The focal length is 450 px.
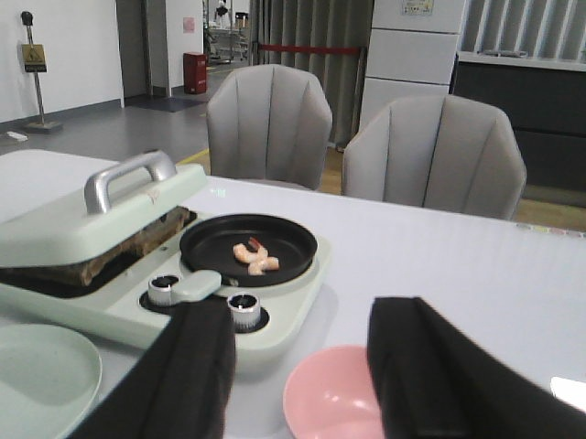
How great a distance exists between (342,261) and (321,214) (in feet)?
0.564

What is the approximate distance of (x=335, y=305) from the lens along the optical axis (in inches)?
22.07

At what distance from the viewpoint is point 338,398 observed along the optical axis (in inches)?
15.87

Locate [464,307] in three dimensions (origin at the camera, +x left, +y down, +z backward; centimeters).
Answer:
(-22.4, 12.7, -58.3)

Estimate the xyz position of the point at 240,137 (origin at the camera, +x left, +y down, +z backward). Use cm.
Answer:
(20.2, -28.7, -181.0)

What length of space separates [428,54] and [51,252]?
299.2 cm

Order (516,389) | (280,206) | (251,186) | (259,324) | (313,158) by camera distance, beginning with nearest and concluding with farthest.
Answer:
(516,389)
(259,324)
(280,206)
(251,186)
(313,158)

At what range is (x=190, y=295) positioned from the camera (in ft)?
1.304

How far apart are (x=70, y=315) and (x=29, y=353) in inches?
2.22

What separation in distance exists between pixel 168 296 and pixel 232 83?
1445 millimetres

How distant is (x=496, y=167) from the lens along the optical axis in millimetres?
1176

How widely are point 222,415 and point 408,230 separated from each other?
73.3cm

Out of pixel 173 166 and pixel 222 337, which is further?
pixel 173 166

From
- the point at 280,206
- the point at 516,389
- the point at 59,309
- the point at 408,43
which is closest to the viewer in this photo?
the point at 516,389

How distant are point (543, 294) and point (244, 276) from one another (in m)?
0.426

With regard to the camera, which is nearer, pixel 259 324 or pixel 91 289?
pixel 259 324

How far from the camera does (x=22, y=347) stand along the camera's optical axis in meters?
0.455

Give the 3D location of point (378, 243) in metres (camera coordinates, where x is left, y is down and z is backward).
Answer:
(-0.143, 0.056, -0.732)

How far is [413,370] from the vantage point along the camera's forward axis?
84 mm

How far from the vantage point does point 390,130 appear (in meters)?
1.308

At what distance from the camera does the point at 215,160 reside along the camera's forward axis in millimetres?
1783

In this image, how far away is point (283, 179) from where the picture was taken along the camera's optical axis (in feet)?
6.165

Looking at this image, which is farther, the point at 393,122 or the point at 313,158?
the point at 313,158
